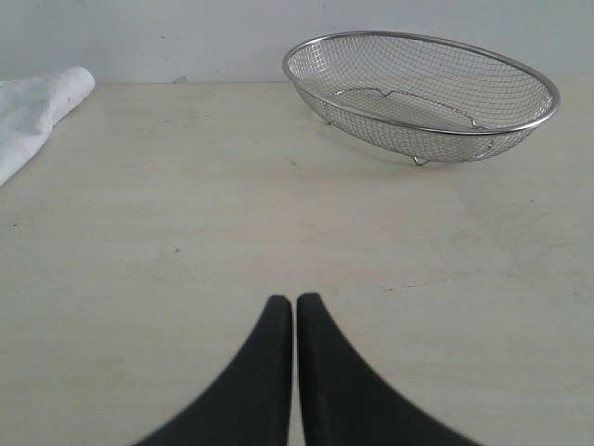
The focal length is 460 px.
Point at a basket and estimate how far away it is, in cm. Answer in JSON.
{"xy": [425, 98], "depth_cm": 61.7}
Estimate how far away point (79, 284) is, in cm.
36.1
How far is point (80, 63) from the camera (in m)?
0.670
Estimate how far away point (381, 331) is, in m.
0.316
